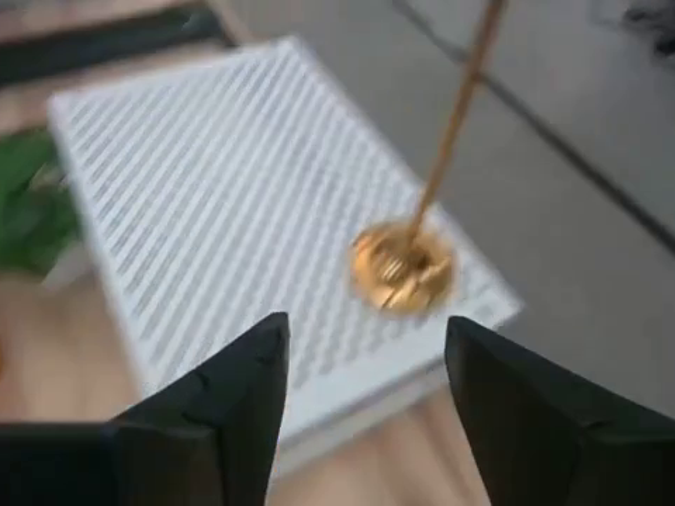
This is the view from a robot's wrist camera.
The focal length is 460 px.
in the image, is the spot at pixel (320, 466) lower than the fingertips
Yes.
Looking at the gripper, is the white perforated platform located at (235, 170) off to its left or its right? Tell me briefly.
Should be left.
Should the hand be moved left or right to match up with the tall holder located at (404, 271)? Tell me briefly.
Right for the tall holder located at (404, 271).
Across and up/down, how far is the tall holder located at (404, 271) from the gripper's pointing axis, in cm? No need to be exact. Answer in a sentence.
You'd move 4 centimeters right and 5 centimeters down.
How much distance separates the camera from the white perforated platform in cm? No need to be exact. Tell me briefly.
33 centimeters from the camera.
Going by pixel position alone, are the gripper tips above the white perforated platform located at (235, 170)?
No.
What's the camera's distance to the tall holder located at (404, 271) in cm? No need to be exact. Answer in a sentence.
I'd estimate 27 centimeters.
